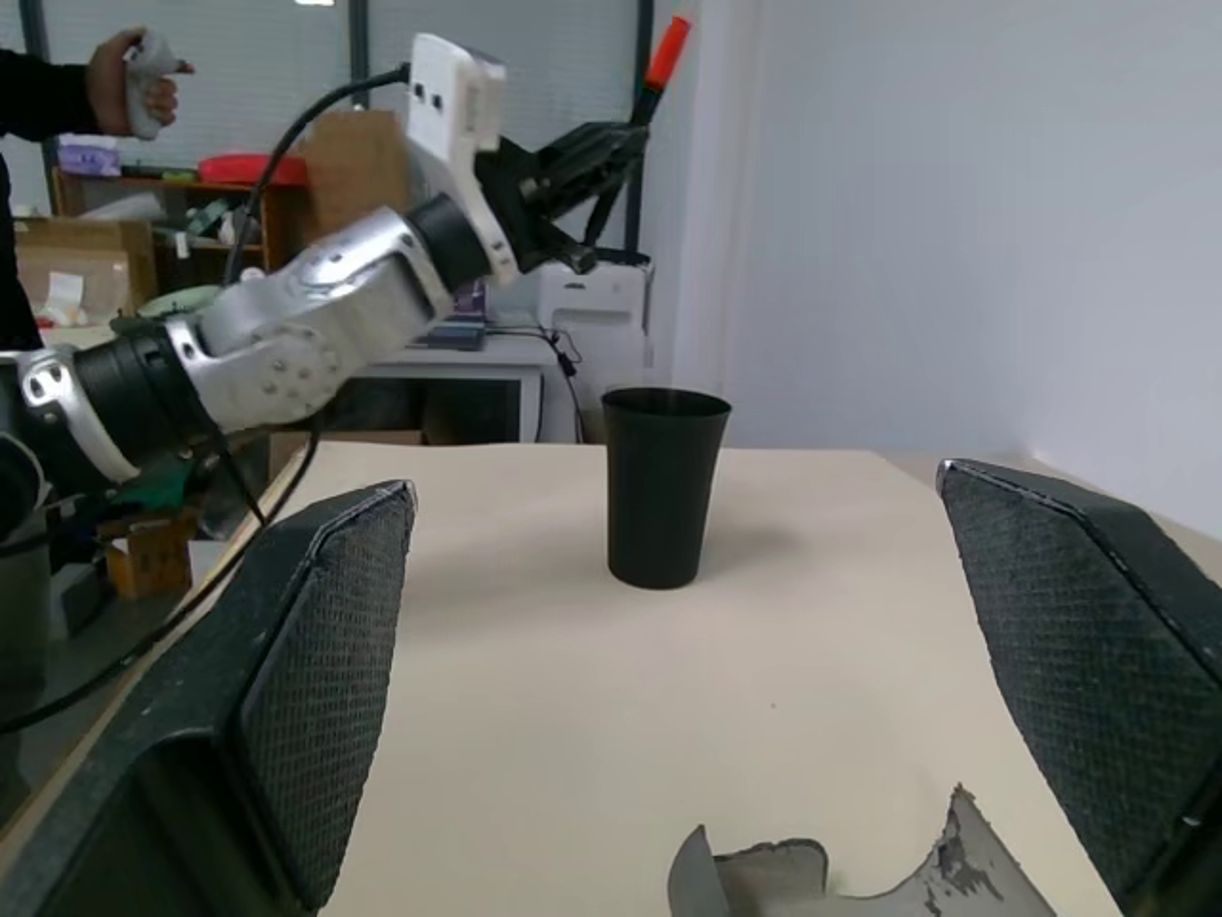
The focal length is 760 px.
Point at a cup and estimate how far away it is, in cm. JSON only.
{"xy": [652, 476], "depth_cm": 45.1}
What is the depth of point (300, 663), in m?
0.065
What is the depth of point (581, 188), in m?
0.388
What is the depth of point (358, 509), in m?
0.083
